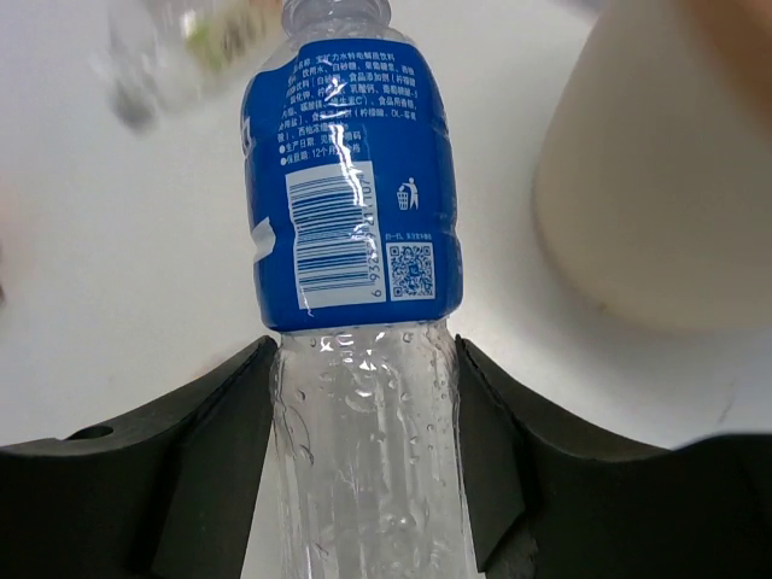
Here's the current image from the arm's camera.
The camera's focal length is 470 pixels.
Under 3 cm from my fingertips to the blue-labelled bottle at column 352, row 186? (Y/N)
N.
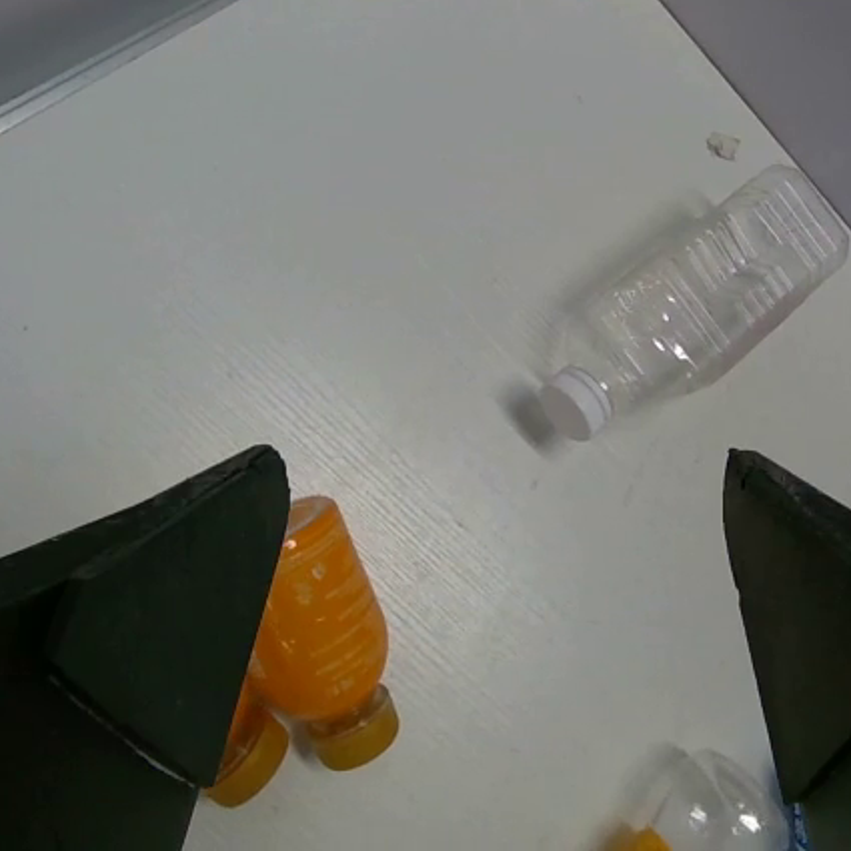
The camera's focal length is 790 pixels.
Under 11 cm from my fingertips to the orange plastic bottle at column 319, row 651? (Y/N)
N.
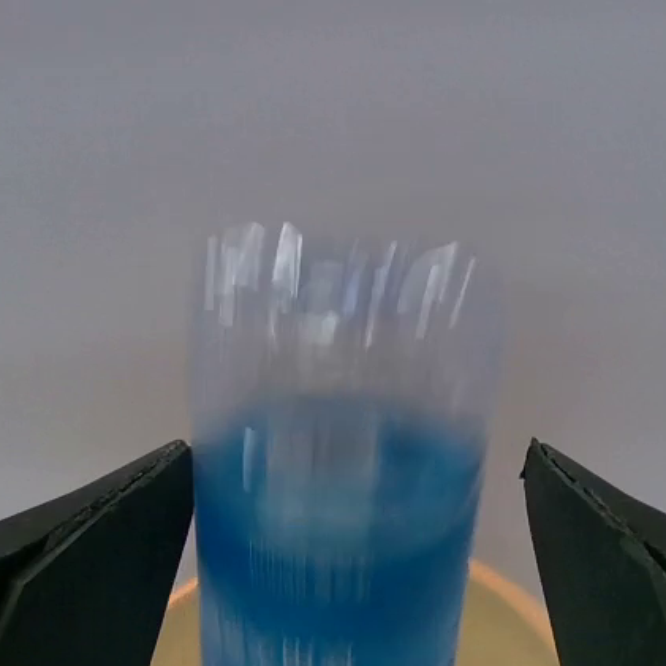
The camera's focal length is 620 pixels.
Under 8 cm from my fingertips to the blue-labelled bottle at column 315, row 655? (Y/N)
Y.
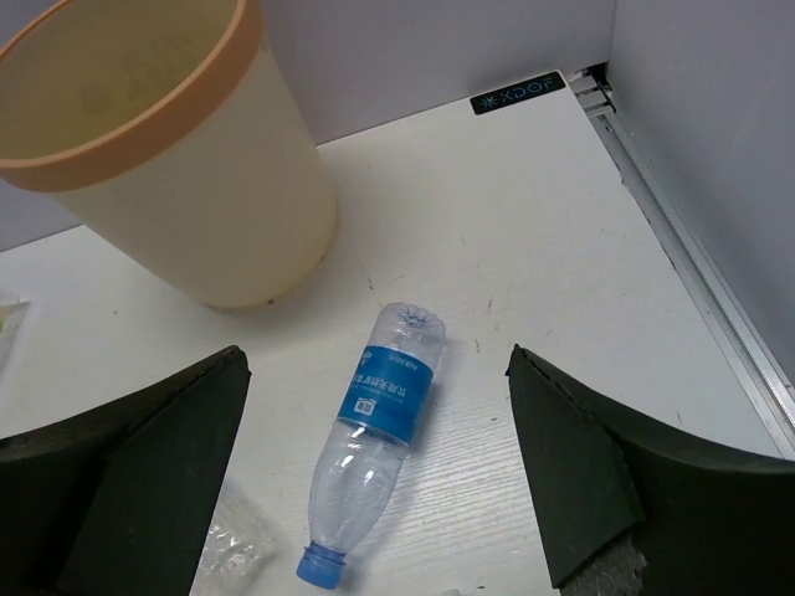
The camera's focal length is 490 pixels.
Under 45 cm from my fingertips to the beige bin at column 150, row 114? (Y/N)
Y.
